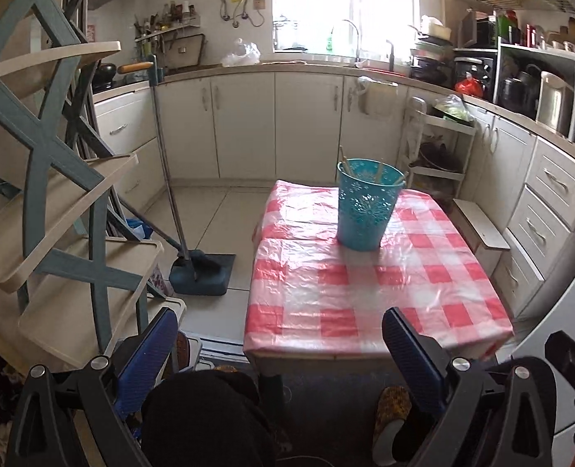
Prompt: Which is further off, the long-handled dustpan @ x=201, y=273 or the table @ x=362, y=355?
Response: The long-handled dustpan sits farther back.

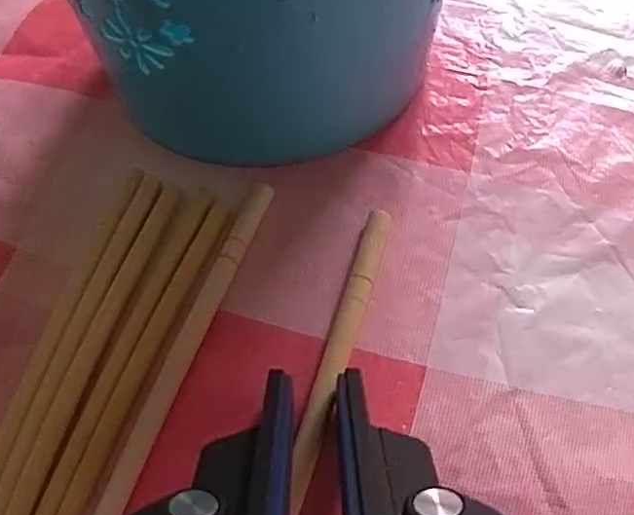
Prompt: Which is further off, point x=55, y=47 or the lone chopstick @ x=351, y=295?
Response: Point x=55, y=47 sits farther back.

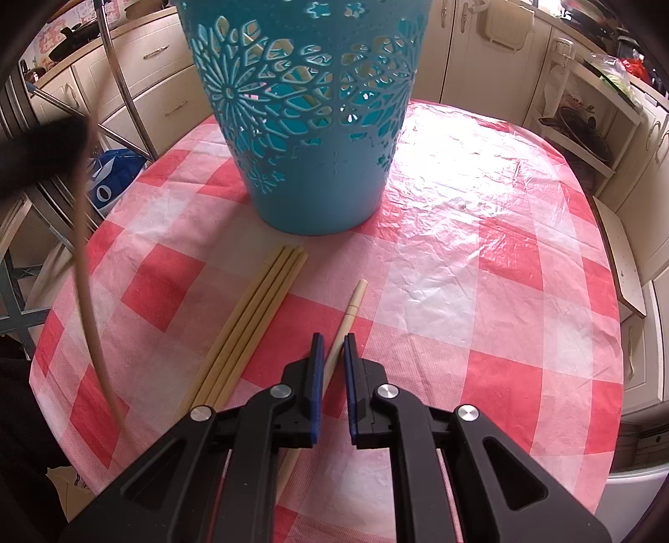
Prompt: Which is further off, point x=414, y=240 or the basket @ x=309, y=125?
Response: Point x=414, y=240 sits farther back.

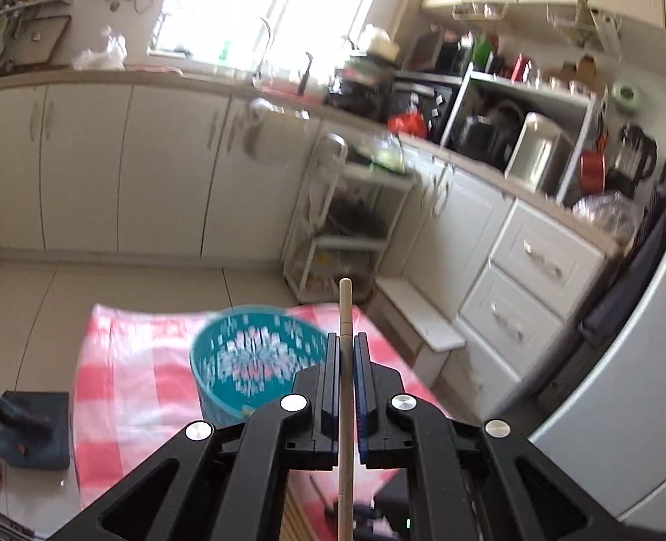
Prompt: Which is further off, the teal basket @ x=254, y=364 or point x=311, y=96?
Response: Point x=311, y=96 sits farther back.

